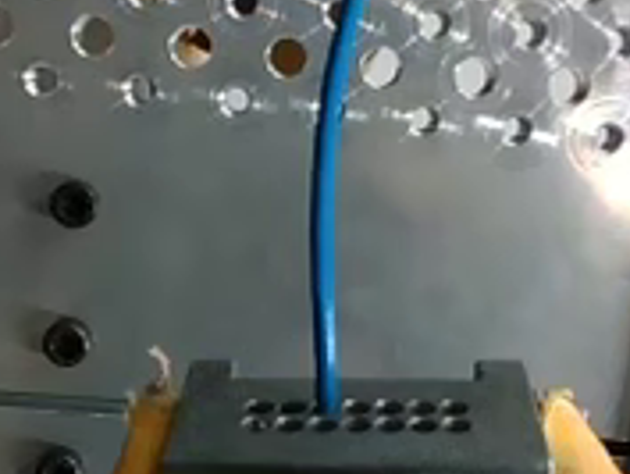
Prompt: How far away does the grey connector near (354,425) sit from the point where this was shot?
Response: 11.7 cm.

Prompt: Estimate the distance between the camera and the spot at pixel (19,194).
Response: 22.9 cm.

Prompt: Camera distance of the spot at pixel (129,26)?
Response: 22.3 cm.

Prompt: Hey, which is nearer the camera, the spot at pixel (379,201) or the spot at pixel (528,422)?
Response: The spot at pixel (528,422).

